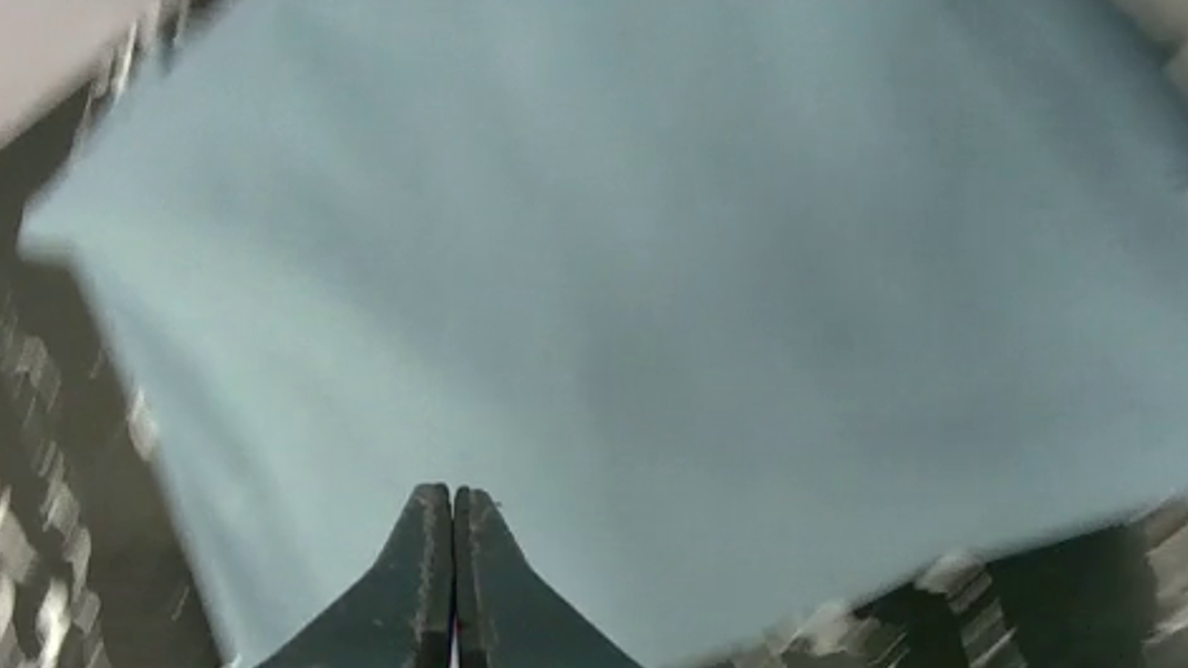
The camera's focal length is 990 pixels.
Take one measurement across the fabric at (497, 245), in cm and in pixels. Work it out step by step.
True size ≈ 30.5 cm
Edge pixels: (126, 370), (1133, 32)
Apparent size = √((1133 - 126)² + (370 - 32)²) = 1062 px
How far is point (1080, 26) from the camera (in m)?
0.222
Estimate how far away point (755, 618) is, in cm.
24.8
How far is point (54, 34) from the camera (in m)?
0.342
